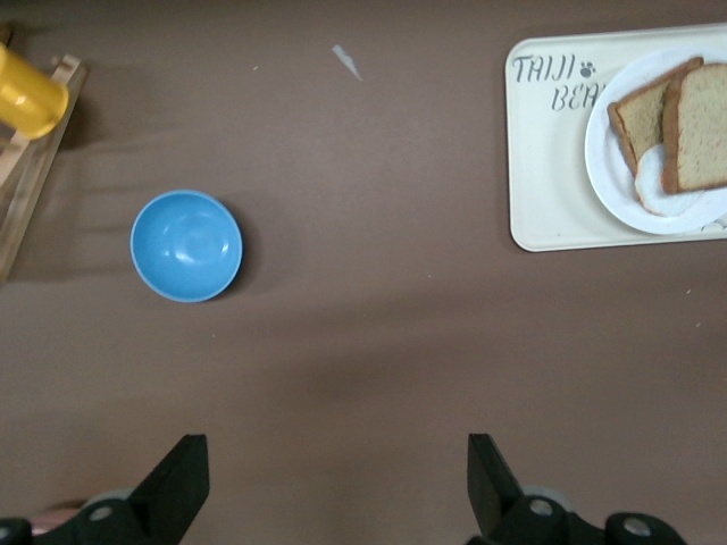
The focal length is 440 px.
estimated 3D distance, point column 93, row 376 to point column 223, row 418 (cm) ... 18.7
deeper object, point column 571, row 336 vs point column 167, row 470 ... point column 571, row 336
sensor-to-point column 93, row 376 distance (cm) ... 60.2
